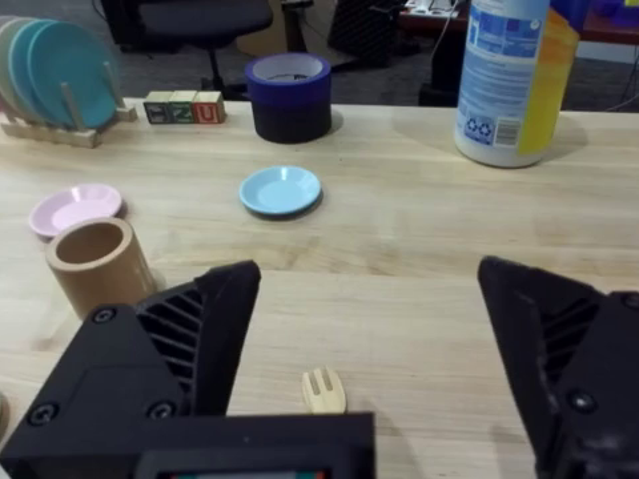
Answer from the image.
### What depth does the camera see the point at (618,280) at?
377 millimeters

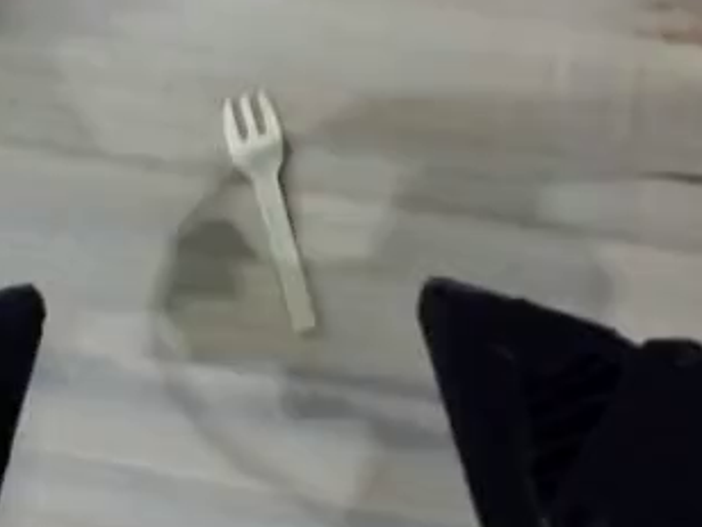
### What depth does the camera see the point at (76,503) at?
397 millimeters

